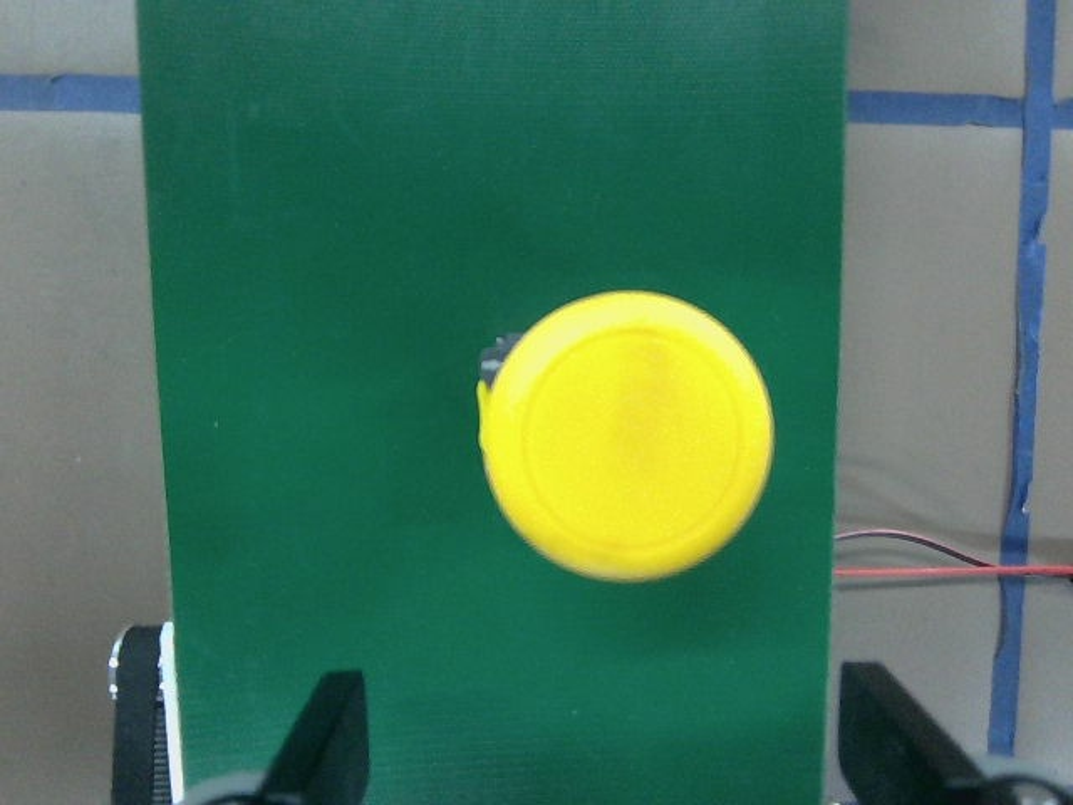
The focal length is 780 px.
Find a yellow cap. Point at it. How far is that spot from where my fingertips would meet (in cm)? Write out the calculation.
Where the fingertips would meet: pixel (597, 683), depth ≈ 16.0 cm
Yellow cap: pixel (624, 435), depth ≈ 13.5 cm
Ahead = object depth − fingertip depth = 13.5 − 16.0 = -2.5 cm
Right of the fingertips ≈ 0.3 cm
Down from the fingertips ≈ -5.2 cm
Straight-line distance = √(ahead² + right² + down²) = √((-2.5)² + 0.3² + (-5.2)²) = 5.8 cm
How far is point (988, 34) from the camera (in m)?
0.245
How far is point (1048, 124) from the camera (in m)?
0.249
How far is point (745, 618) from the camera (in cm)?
18.0
